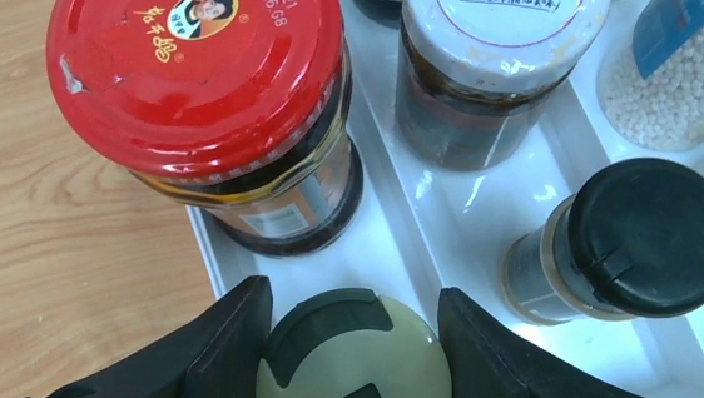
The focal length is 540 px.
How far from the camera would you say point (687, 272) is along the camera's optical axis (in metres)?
0.13

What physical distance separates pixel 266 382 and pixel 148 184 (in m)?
0.05

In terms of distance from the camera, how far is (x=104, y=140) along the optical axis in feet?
0.37

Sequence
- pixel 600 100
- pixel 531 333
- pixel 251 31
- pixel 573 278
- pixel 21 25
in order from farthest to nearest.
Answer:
pixel 21 25 → pixel 600 100 → pixel 531 333 → pixel 573 278 → pixel 251 31

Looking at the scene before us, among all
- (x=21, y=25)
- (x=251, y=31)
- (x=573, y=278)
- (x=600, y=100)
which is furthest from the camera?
(x=21, y=25)

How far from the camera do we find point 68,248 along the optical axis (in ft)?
0.82

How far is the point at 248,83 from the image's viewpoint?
0.11 meters

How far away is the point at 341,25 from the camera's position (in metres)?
0.12

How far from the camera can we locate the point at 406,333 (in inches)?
4.92

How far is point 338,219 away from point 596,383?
0.458ft

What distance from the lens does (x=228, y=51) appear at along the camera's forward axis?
0.12 meters

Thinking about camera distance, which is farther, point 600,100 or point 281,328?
point 600,100

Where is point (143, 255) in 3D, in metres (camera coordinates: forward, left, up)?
(0.249, 0.096, -0.027)

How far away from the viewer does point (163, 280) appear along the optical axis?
0.24 metres

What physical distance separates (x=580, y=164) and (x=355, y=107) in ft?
0.34

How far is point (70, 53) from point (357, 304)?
84mm

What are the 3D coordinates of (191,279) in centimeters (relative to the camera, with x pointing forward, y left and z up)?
(24.5, 7.3, -3.7)

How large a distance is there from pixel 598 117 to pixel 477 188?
6.5cm

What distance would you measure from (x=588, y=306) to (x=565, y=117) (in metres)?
0.11

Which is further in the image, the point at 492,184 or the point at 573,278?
the point at 492,184

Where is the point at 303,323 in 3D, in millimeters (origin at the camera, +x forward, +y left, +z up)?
(127, 11, -30)

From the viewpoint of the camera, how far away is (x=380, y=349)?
4.89 inches

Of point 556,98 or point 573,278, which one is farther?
point 556,98
